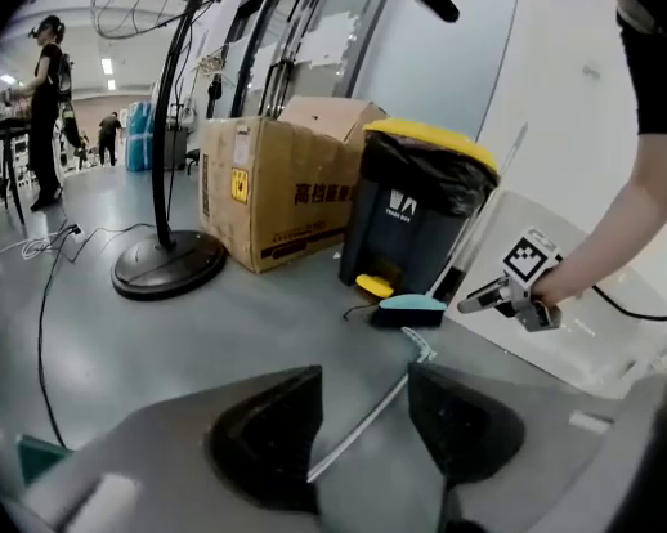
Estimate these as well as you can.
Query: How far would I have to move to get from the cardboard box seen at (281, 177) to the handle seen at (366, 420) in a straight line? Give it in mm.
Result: approximately 659 millimetres
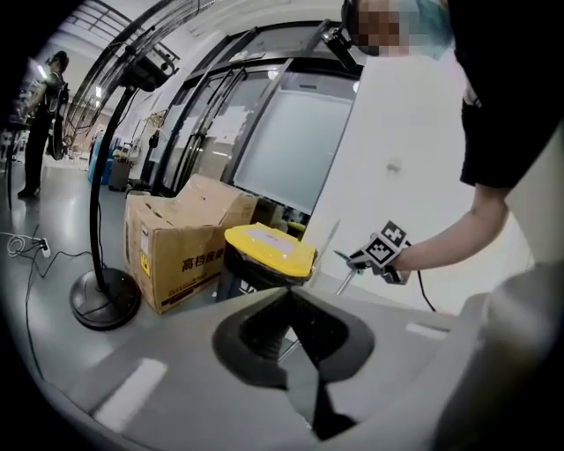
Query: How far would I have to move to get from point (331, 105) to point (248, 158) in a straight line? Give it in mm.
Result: approximately 1009 millimetres
